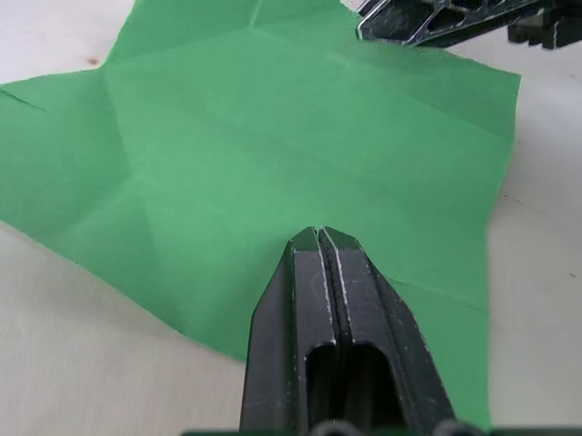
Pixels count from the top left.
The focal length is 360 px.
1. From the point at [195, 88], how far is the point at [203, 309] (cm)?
8 centimetres
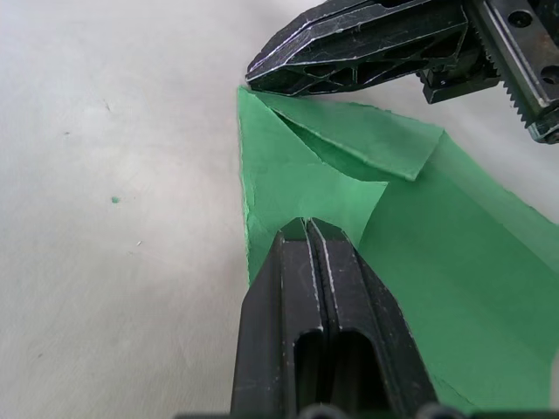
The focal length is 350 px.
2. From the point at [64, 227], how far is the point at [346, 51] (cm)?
10 centimetres
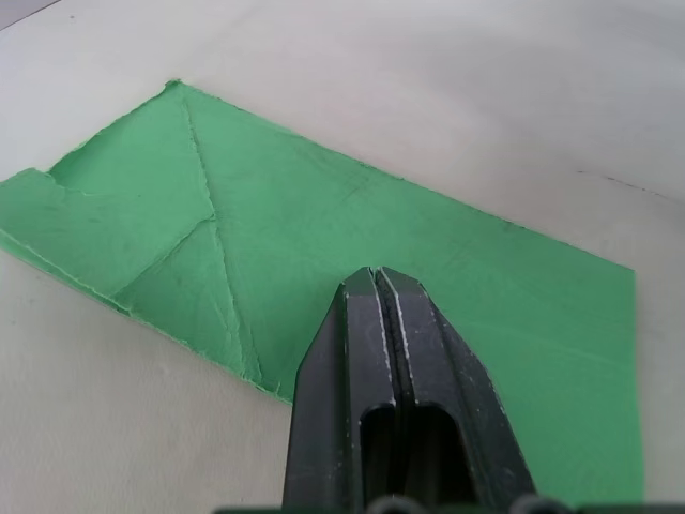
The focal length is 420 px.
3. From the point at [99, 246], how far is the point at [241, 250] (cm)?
3 centimetres
